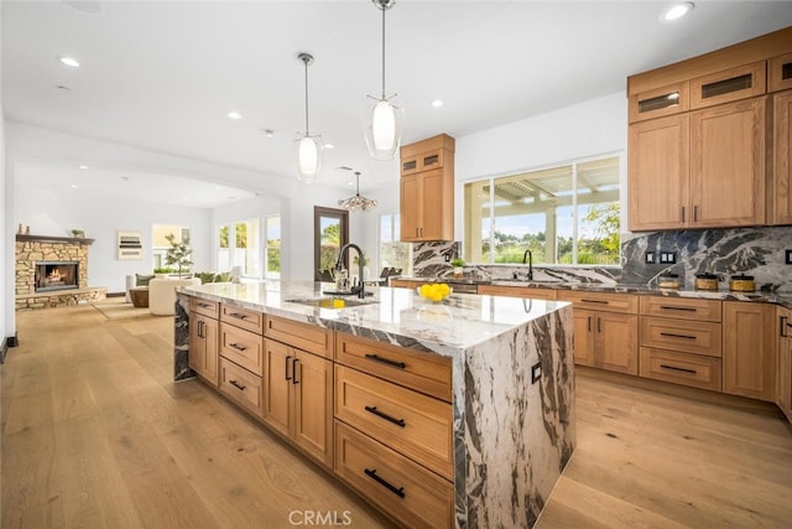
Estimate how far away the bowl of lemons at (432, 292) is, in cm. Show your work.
Endpoints: (417, 292), (451, 292)
Real span ≈ 20.0 cm
Span in the image = 451 - 417 = 34 px
Focal length ≈ 340 px
Depth = focal length × real span / span in the image = 340 × 20.0 / 34 = 200.0 cm
